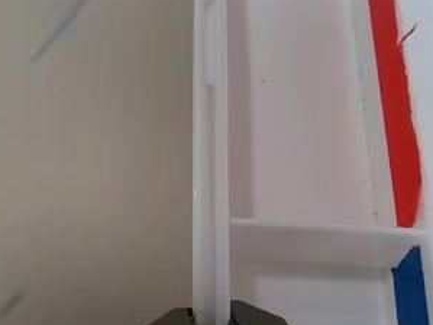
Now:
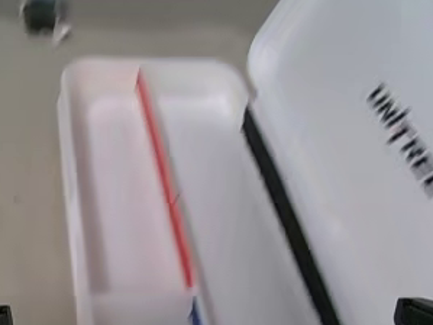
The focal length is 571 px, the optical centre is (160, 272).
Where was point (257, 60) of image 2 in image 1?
out of view
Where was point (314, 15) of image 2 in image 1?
out of view
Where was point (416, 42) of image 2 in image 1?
out of view
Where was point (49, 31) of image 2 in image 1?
out of view
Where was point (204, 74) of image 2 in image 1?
out of view
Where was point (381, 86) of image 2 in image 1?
out of view
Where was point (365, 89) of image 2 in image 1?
out of view
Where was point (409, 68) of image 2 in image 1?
out of view
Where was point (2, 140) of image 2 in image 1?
out of view
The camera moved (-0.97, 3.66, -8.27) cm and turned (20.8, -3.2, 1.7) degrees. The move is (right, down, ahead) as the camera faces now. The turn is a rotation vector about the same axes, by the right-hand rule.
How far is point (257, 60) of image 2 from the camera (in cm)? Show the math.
Same point in image 1: out of view, so can't triangulate
Estimated depth ≈ 26.4 cm
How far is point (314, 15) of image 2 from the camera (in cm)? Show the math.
Same point in image 1: out of view, so can't triangulate
Estimated depth ≈ 24.2 cm
